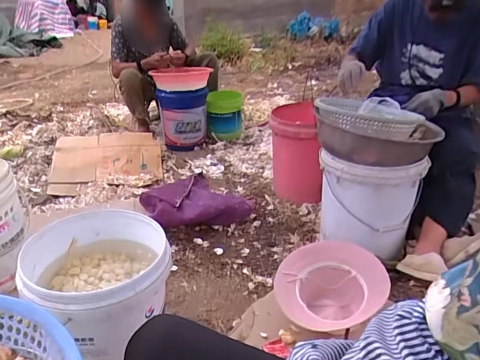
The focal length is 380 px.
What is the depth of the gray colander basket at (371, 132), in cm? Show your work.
Endpoints: (314, 106), (443, 138)
True size: about 42.9 cm
Apparent size = sqrt((443 - 314)^2 + (138 - 106)^2) = 133 px
Distance = focal length * true size / apparent size = 380 * 42.9 / 133 = 122.6 cm
